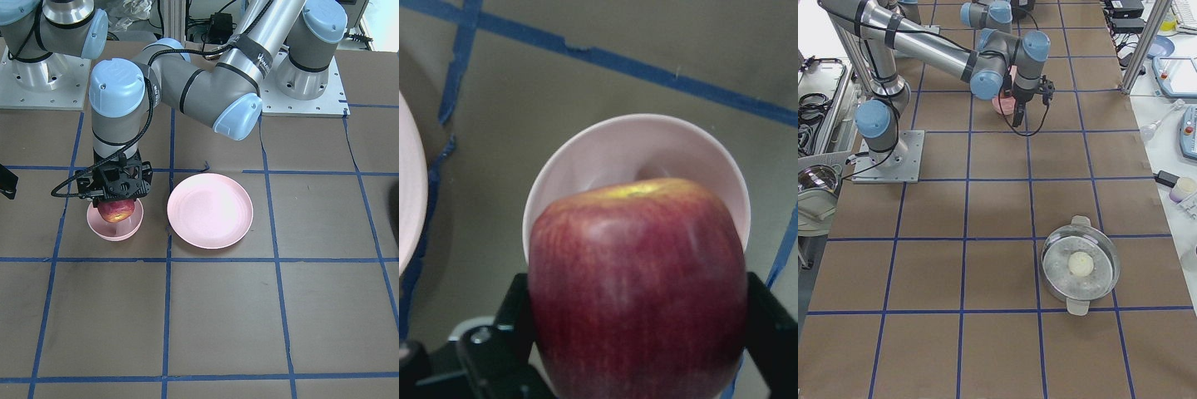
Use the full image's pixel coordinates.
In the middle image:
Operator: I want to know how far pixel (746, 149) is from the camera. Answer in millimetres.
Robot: Estimated at 254 millimetres.
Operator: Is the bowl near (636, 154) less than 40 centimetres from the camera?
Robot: yep
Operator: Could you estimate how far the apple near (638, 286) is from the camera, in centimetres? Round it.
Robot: I'd say 12 centimetres.
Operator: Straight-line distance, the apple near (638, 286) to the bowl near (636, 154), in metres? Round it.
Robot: Estimated: 0.13 metres.
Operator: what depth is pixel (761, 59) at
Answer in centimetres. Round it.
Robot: About 24 centimetres.
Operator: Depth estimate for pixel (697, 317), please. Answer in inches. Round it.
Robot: Approximately 5 inches.
